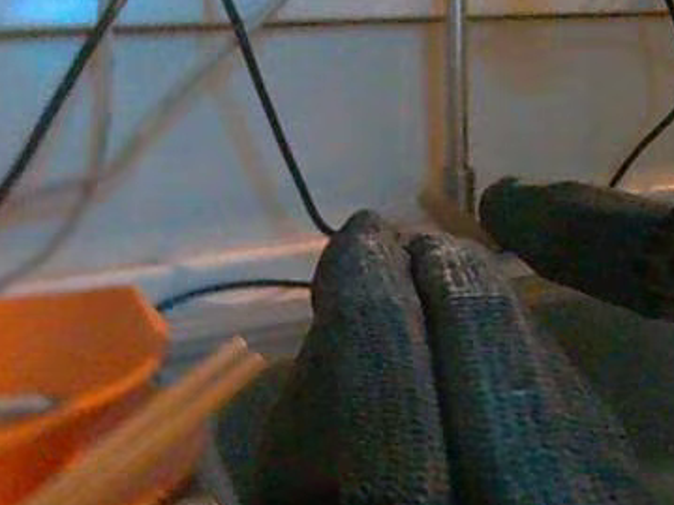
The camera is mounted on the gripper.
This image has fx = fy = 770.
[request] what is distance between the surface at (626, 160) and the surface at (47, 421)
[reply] About 521 mm apart.
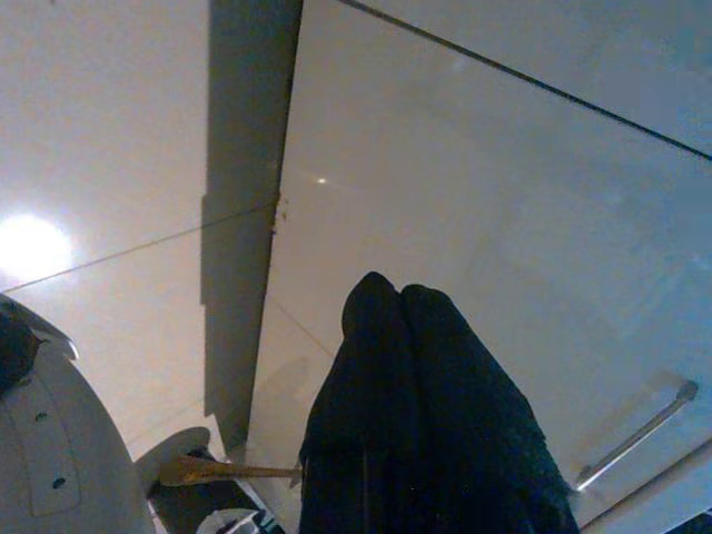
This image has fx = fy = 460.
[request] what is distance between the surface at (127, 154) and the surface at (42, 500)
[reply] About 509 mm apart.
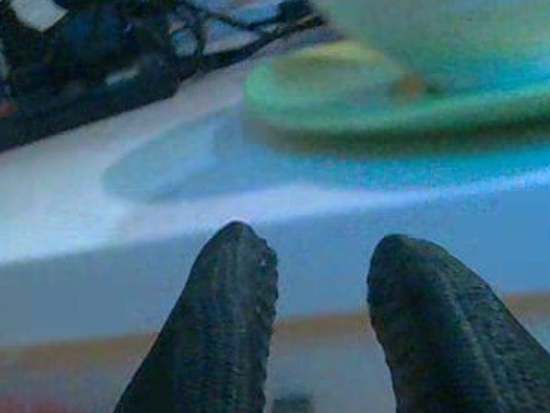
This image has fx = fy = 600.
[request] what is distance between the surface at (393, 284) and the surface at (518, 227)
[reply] About 99 mm apart.
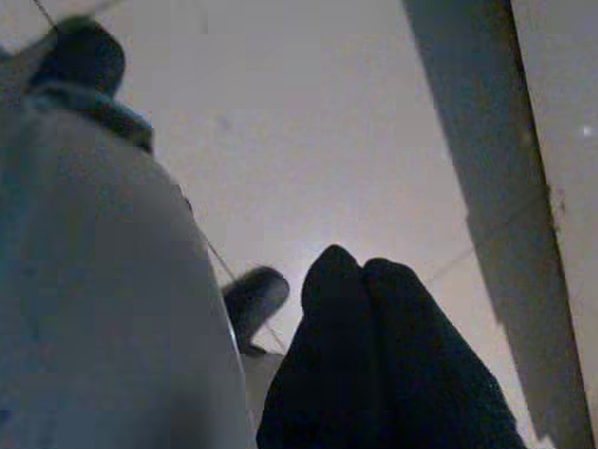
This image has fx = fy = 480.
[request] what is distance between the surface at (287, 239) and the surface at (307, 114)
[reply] About 164 mm apart.
